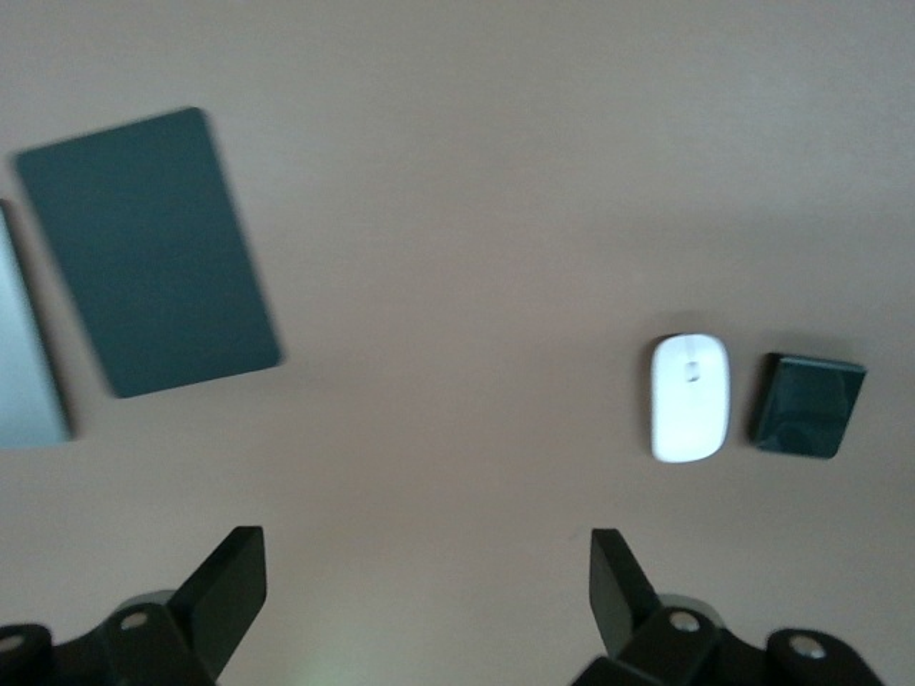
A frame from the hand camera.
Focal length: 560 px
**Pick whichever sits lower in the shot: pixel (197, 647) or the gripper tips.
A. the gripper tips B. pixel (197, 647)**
B

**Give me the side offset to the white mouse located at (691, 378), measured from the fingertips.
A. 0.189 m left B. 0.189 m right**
B

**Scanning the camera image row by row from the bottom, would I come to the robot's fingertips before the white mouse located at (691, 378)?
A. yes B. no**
A

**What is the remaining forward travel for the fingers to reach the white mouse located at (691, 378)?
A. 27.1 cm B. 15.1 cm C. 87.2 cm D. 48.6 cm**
A

